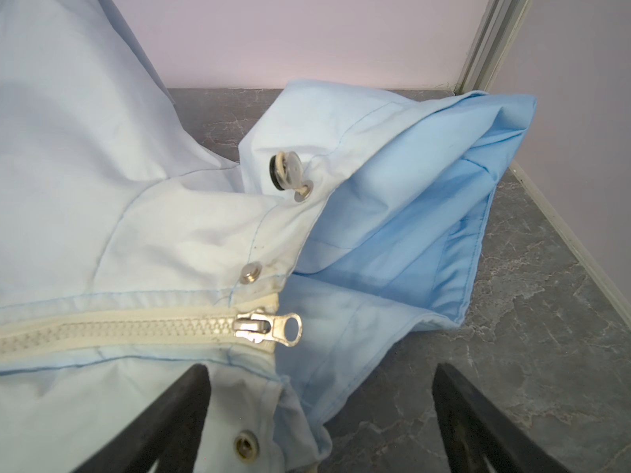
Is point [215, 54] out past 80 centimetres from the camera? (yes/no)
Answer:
no
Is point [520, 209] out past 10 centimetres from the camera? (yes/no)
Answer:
yes
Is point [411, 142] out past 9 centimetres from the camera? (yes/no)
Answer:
yes
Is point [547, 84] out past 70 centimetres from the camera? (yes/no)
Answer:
no
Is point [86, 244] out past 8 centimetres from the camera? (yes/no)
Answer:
yes
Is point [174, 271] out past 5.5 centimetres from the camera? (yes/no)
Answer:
yes
